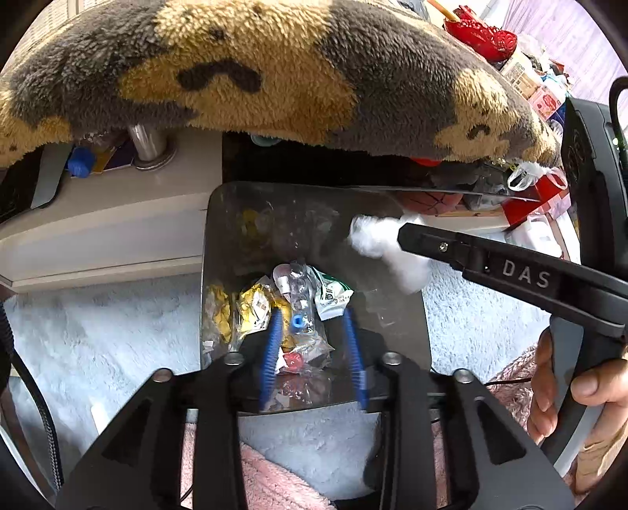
what is distance of the point at [229, 155] to the camera
Answer: about 8.9 inches
What depth does the camera see the point at [482, 100] at?
Answer: about 4.5 inches
What's the distance to the point at [316, 55] from the camera position?
Answer: about 3.2 inches
What's the distance between the point at [482, 100] and the point at [229, 155]?
Answer: about 9.3 inches
The point at [316, 55] to the point at [451, 309], how far?
Answer: about 22.8 inches
